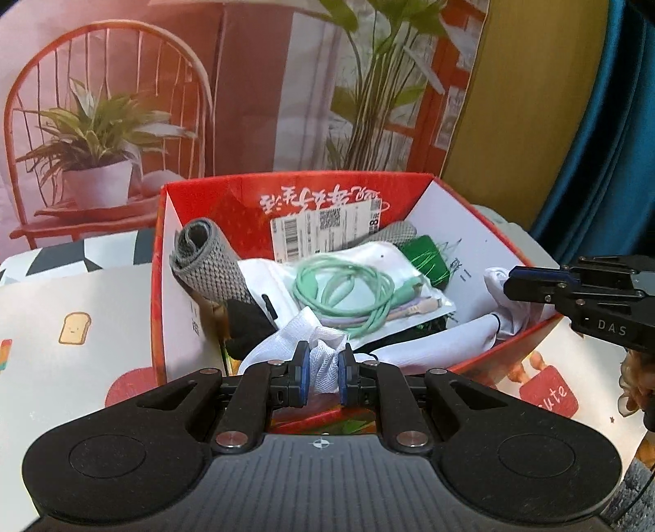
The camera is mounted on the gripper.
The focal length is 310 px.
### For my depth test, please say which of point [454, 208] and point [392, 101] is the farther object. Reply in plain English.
Farther: point [392, 101]

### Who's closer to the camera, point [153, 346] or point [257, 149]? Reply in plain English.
Point [153, 346], by the look of it.

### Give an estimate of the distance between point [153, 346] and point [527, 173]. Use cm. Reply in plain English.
80.9 centimeters or so.

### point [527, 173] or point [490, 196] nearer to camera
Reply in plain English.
Point [527, 173].

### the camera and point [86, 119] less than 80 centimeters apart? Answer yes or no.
Yes

